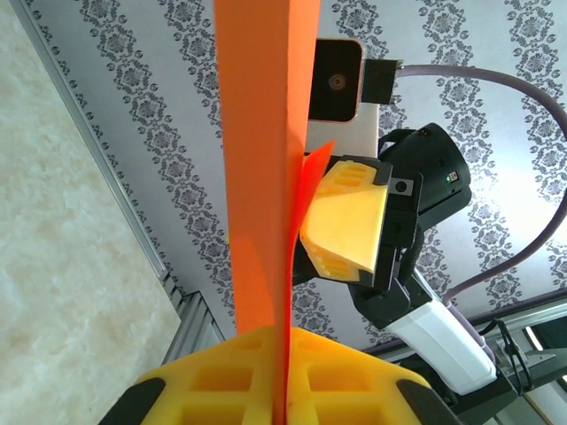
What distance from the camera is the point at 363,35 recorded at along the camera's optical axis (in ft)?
1.908

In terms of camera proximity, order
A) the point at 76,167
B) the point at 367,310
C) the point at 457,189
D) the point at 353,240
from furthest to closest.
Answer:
1. the point at 76,167
2. the point at 367,310
3. the point at 457,189
4. the point at 353,240

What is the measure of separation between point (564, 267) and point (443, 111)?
434 mm

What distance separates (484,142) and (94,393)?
72.5cm

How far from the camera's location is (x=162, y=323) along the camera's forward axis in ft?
1.846

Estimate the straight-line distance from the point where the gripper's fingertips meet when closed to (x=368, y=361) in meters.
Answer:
0.030

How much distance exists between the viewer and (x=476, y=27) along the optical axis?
0.578 m

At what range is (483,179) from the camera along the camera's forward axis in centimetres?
66.5

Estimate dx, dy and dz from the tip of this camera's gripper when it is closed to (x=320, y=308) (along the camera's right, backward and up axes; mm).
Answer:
(88, -634, -160)

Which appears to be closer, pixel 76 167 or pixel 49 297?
pixel 49 297

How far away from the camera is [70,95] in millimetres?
570

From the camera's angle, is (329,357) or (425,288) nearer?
(329,357)

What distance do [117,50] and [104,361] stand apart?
50.9cm

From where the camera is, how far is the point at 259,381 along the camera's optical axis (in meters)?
0.063

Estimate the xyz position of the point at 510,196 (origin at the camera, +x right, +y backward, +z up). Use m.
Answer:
(0.456, -0.676, 0.038)

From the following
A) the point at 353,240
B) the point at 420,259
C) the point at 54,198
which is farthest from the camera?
the point at 420,259

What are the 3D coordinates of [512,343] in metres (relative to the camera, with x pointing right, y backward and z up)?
(0.344, -0.506, -0.187)

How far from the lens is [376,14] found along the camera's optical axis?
572 mm

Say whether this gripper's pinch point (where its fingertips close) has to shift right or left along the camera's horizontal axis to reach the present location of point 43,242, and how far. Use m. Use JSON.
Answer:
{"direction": "left", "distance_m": 0.263}

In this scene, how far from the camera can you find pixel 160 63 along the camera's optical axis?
0.611m

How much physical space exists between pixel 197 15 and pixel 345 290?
581 millimetres

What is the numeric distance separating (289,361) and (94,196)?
20.41 inches

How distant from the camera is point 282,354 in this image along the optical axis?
6.8 centimetres

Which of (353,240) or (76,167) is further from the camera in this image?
(76,167)

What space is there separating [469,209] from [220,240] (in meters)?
0.499

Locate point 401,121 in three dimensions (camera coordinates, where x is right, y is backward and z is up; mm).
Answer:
(227, -637, 172)

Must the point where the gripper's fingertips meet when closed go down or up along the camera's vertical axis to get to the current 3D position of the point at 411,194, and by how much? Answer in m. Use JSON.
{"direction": "up", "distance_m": 0.046}
